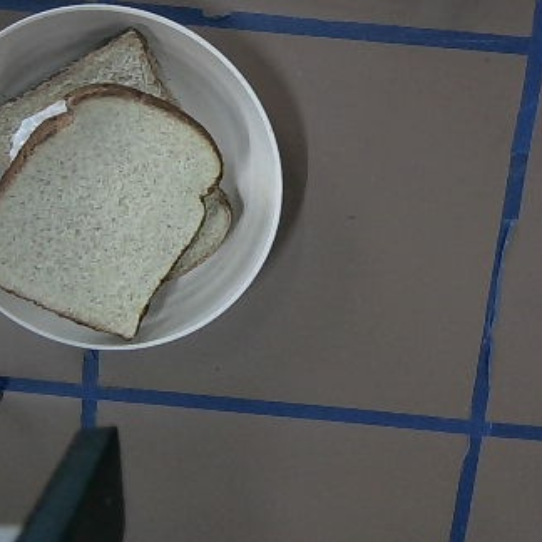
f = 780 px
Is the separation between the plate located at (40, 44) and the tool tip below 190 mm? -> no
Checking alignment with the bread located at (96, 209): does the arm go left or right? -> left
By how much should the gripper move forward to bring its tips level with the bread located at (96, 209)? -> 0.261 m
